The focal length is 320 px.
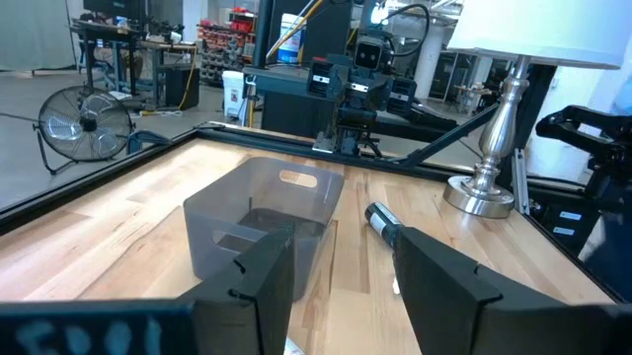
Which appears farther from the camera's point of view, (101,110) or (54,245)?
(101,110)

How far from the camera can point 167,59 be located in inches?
134.08

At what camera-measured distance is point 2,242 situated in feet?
0.93

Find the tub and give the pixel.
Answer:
(259, 222)

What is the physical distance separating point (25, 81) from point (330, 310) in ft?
13.69

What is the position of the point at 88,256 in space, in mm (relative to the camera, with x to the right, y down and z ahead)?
(-205, 68, 282)

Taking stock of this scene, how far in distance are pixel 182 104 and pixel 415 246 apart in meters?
3.60

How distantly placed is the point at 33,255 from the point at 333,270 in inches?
10.39

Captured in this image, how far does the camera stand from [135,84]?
327.4 cm

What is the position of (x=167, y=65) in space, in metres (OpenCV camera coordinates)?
(-1.528, -1.165, 3.207)

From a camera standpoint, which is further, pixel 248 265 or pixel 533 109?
pixel 533 109

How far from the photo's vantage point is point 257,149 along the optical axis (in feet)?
1.98

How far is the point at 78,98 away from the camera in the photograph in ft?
5.41

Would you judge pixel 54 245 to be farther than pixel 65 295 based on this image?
Yes

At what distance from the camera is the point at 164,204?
378 mm

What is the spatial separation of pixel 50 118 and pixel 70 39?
2.78 meters

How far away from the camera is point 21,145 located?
2007mm

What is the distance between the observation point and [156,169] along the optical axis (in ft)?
1.48
